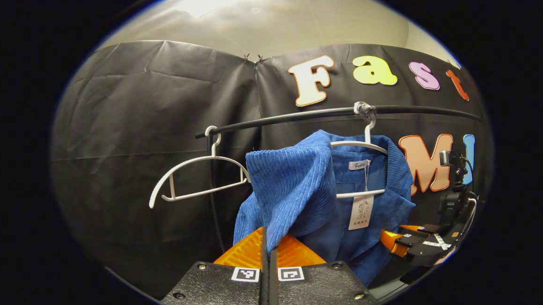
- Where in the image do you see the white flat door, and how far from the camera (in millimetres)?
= not in view
